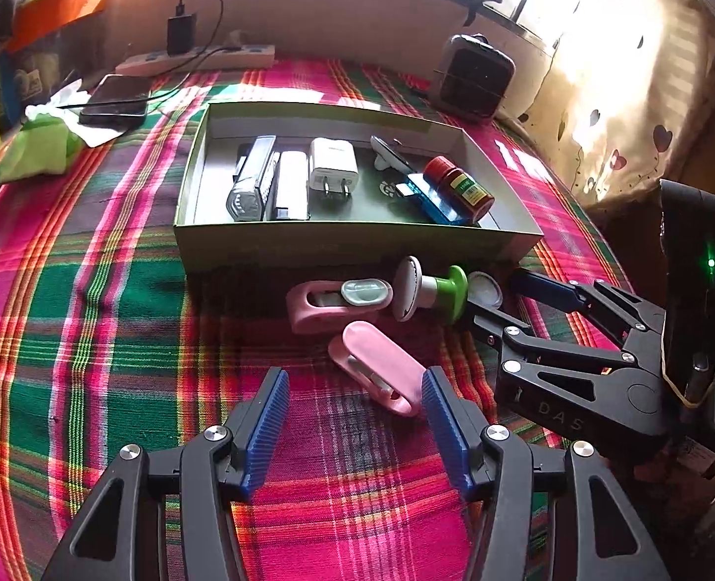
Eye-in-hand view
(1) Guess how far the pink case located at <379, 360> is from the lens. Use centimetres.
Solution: Maybe 12.4 centimetres.
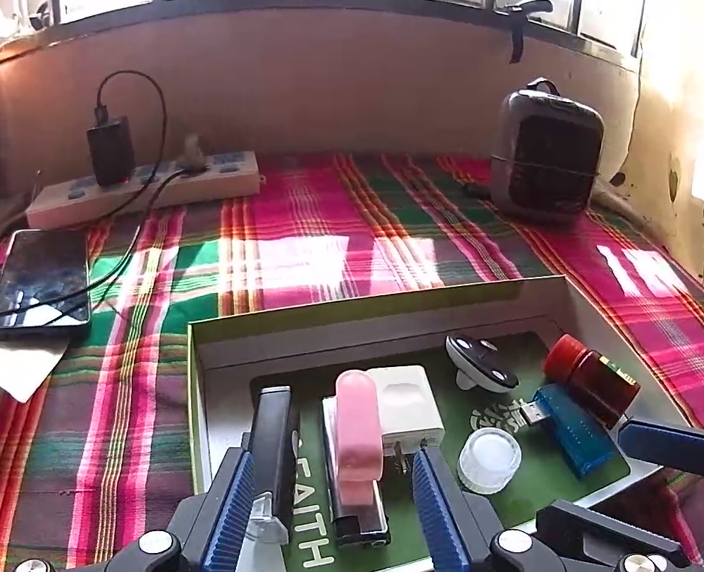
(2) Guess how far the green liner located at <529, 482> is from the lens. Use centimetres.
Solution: Maybe 18.5 centimetres.
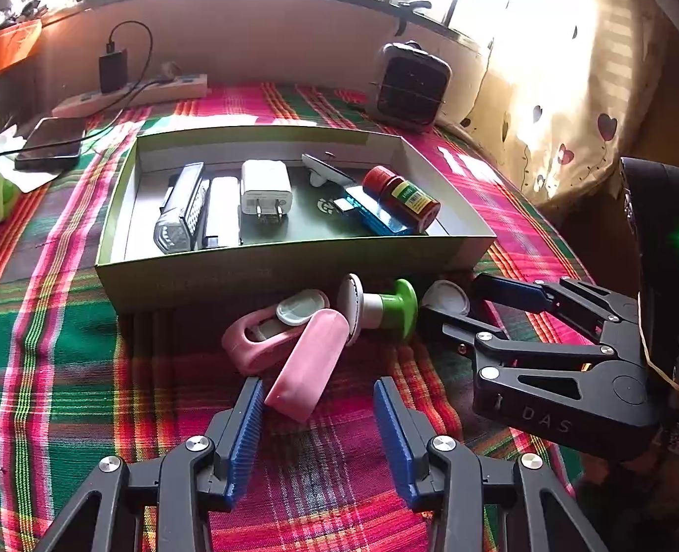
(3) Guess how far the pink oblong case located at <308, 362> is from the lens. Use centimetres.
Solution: Maybe 11.0 centimetres.
